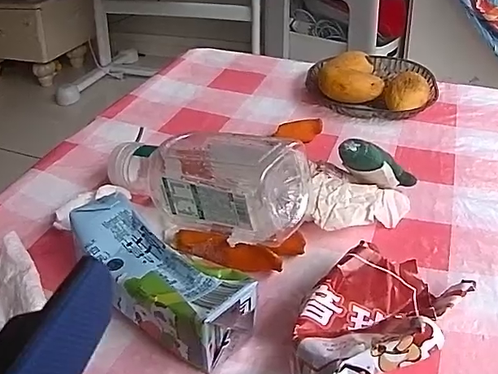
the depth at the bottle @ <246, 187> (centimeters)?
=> 28.4
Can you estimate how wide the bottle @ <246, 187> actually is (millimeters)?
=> 62
